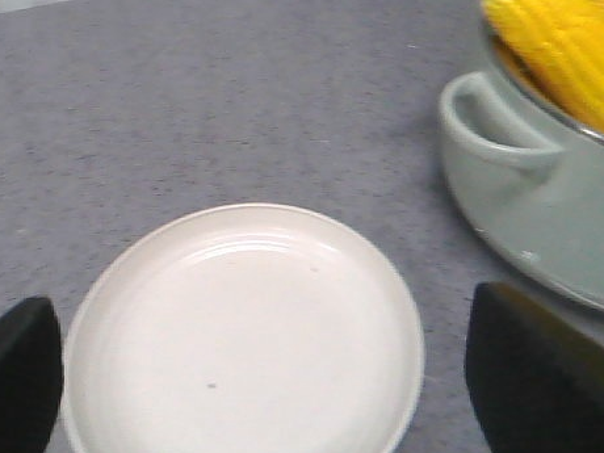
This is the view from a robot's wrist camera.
To bring the corn to the middle of the view, should the image content be dragged left or right?
Answer: left
If the camera were rotated 180 degrees about its viewing axis, would the corn appear to the right of the gripper?
Answer: no
